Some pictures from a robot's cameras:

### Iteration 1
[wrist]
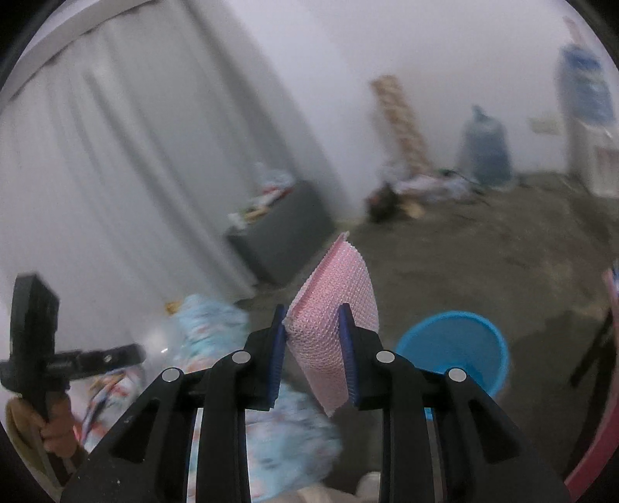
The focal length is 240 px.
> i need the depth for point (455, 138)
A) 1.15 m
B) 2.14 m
A
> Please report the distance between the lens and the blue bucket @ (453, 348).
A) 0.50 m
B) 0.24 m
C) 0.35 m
A
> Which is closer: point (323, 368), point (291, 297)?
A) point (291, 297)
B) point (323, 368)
B
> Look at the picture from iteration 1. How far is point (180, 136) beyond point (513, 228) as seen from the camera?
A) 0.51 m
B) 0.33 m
B

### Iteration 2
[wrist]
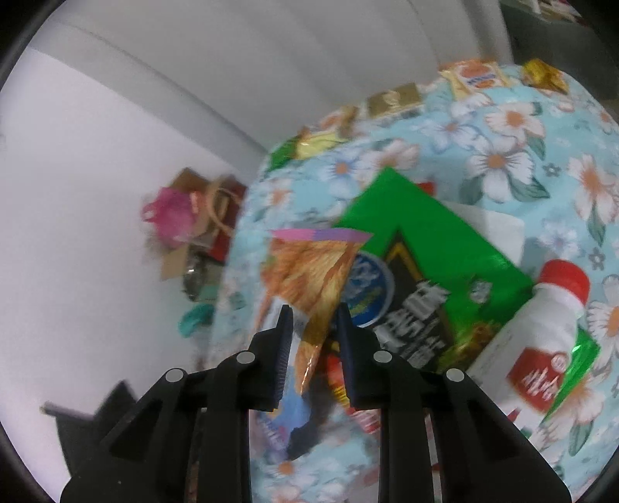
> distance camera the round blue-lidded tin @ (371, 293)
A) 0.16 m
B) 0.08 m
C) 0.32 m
A
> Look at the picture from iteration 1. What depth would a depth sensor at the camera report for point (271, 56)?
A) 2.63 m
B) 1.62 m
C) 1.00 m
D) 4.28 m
C
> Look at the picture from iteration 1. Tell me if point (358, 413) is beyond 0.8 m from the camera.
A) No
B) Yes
A
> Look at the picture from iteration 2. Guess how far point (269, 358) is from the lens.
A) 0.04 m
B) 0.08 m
B
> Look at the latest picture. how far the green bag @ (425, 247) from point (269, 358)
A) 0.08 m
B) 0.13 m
B
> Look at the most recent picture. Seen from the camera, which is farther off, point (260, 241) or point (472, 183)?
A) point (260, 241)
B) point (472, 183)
A
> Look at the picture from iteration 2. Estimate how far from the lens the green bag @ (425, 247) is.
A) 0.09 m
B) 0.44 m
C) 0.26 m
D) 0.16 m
D
